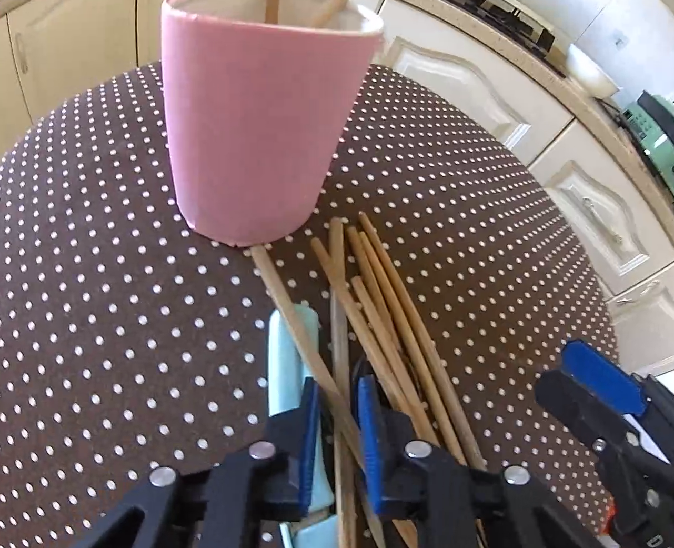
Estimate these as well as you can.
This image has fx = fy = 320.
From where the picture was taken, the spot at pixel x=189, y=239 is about 14.7 cm away.
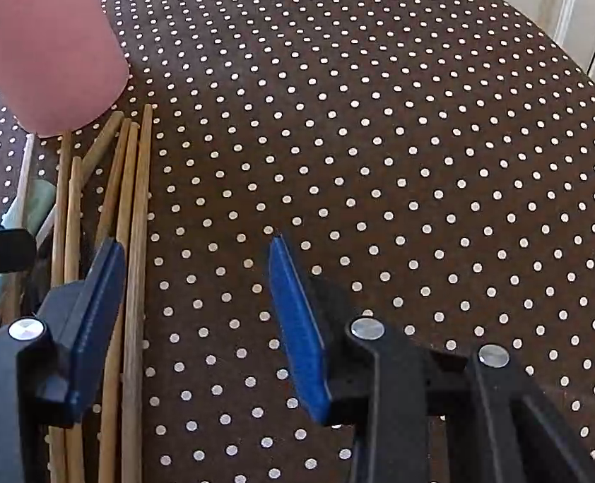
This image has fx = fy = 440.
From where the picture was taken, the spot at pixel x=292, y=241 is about 18.4 cm away.
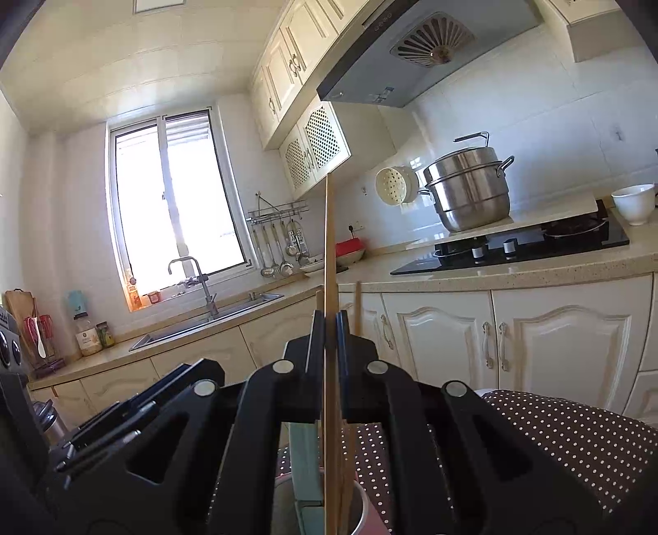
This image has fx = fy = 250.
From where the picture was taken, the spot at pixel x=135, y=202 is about 134.7 cm away.
